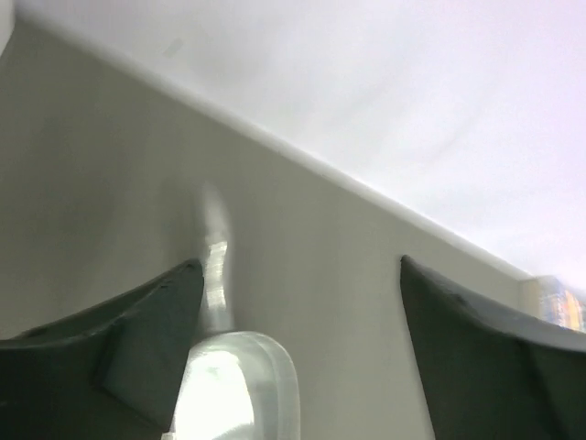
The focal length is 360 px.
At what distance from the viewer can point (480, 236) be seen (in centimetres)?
45.6

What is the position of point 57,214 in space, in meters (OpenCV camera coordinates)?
(-0.142, -0.004, 0.210)

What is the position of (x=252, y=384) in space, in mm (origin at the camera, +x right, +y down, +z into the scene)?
(-33, 118, 256)

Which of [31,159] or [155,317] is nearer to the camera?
[155,317]

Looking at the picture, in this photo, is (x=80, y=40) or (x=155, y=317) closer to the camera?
(x=155, y=317)

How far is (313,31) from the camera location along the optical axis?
0.216 m

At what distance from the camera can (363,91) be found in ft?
0.838

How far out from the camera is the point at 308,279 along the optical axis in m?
0.306

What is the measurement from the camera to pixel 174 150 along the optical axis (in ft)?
0.856

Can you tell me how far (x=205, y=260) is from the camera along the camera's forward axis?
257mm

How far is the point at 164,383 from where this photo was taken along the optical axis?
106mm

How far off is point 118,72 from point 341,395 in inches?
11.96

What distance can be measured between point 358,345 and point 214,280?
149 mm

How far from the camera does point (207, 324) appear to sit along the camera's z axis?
0.810 ft

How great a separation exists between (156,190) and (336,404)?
0.728 feet

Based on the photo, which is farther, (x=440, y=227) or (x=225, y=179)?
(x=440, y=227)

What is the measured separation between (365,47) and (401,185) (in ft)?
0.578

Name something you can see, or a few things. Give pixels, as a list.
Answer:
- clear cup (239, 384)
